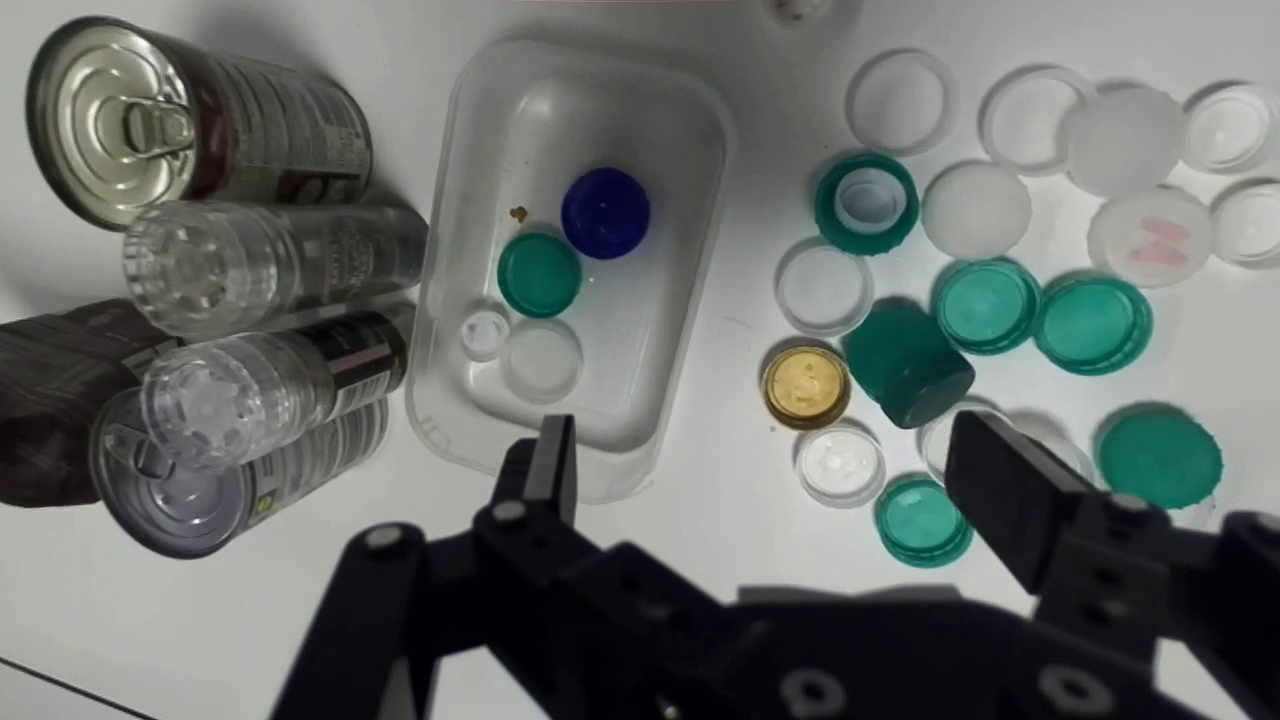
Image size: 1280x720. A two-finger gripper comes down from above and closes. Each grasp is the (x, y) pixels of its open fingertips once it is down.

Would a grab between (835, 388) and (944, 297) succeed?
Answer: Yes

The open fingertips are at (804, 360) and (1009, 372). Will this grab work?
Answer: Yes

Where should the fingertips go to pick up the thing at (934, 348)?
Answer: [[886, 441], [892, 282]]

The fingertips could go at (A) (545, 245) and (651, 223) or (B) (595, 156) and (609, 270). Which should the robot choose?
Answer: B

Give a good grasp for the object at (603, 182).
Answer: [[604, 146], [612, 278]]

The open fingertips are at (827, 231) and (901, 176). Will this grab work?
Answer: No

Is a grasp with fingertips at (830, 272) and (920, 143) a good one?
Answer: Yes

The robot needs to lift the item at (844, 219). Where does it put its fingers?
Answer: [[832, 106], [894, 299]]

